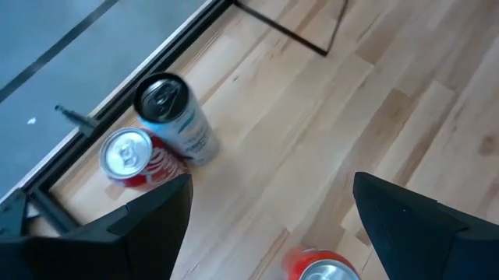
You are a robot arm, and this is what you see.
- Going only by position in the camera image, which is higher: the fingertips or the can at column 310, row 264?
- The fingertips.
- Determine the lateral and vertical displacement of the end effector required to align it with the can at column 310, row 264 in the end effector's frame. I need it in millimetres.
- 40 millimetres to the right, then 116 millimetres down.
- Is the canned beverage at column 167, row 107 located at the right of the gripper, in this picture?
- Nope.
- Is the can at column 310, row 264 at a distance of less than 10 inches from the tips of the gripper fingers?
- Yep.
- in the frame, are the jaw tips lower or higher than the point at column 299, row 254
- Higher.
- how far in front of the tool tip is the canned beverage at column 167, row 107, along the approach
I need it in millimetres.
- 130 millimetres.
